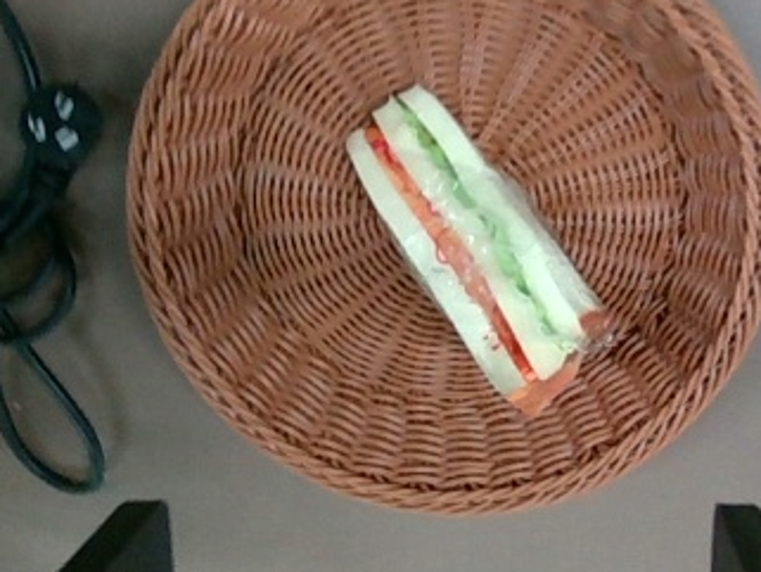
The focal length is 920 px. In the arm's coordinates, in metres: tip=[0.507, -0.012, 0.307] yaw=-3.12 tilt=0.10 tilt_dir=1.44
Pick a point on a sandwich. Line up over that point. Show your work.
Sandwich: pixel (480, 245)
Spot straight below the gripper: (493, 207)
Error right in the image ≈ -0.006 m
Error up in the image ≈ -0.014 m
Image right, in the arm's axes = (cos(yaw), sin(yaw)) = (cos(-3.12), sin(-3.12)) = (-1.000, -0.022)
Image up, in the arm's axes = (-sin(yaw), cos(yaw)) = (0.022, -1.000)
Move = error right × image right + error up × image up = -0.006 × (-1.000, -0.022) + (-0.014) × (0.022, -1.000) = (0.006, 0.014) m
Goal = tip + move = (0.507, -0.012) + (0.006, 0.014) = (0.513, 0.002) m
Length of the move = √(0.006² + 0.014²) = 0.015 m
Lined up already (within 0.02 m)? 0.015 < 0.02, so yes
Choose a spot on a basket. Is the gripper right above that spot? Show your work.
Basket: pixel (276, 245)
Spot straight below the gripper: (493, 207)
Error right in the image ≈ -0.112 m
Error up in the image ≈ -0.038 m
Image right, in the arm's axes = (cos(yaw), sin(yaw)) = (cos(-3.12), sin(-3.12)) = (-1.000, -0.022)
Image up, in the arm's axes = (-sin(yaw), cos(yaw)) = (0.022, -1.000)
Move = error right × image right + error up × image up = -0.112 × (-1.000, -0.022) + (-0.038) × (0.022, -1.000) = (0.111, 0.040) m
Goal = tip + move = (0.507, -0.012) + (0.111, 0.040) = (0.618, 0.028) m
Length of the move = √(0.111² + 0.040²) = 0.118 m
Lined up (within 0.02 m)? 0.118 ≥ 0.02, so no
